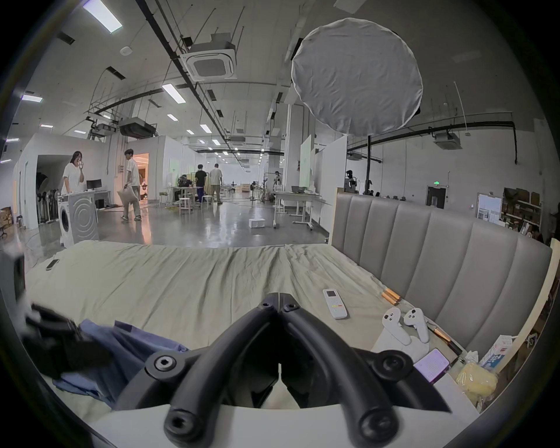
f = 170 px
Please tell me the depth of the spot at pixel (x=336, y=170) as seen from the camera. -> Looks like 2.717 meters.
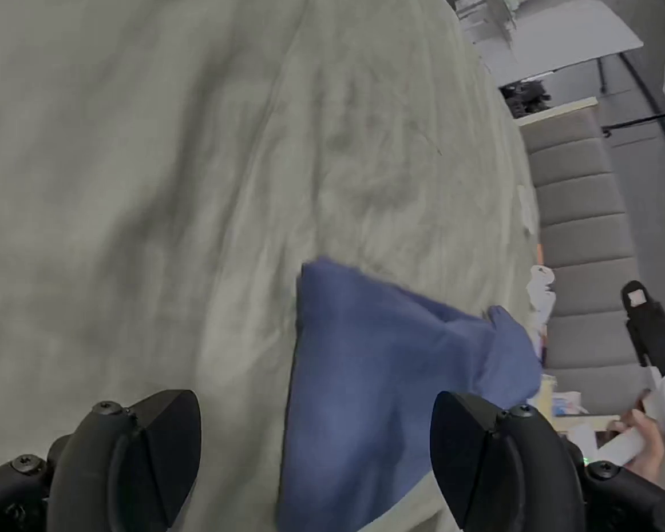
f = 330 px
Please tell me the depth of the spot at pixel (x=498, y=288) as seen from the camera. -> Looks like 0.441 meters.
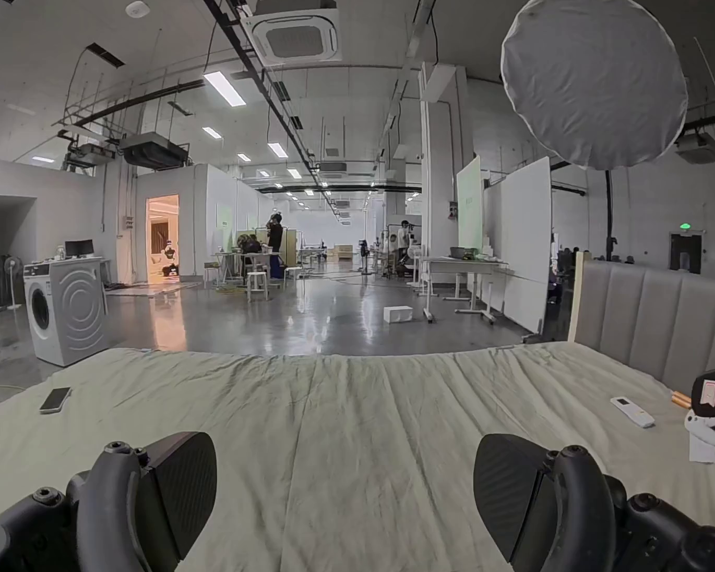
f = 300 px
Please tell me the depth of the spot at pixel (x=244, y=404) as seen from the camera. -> Looks like 0.640 meters.
